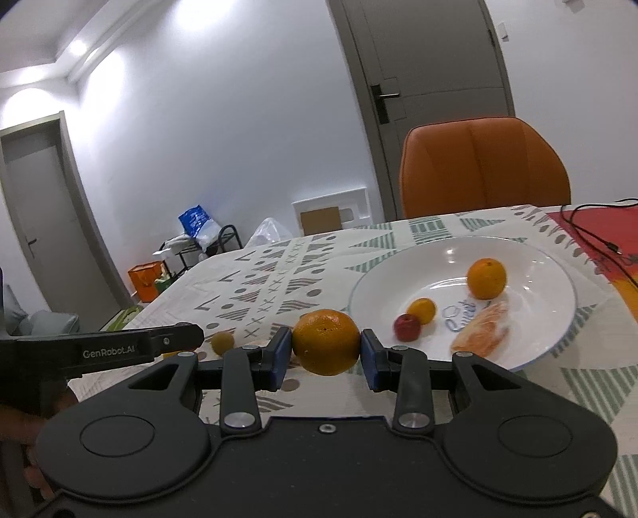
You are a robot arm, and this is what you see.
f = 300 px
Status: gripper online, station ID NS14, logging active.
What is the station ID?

Station NS14

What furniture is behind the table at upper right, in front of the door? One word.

Chair

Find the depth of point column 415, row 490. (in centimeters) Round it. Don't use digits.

four centimetres

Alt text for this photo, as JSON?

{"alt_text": "A black robotic gripper holding an orange over a patterned tablecloth, with a plate of fruit nearby."}

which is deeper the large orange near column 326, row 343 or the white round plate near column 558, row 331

the white round plate

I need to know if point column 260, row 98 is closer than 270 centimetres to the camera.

yep

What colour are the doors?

The doors are grey.

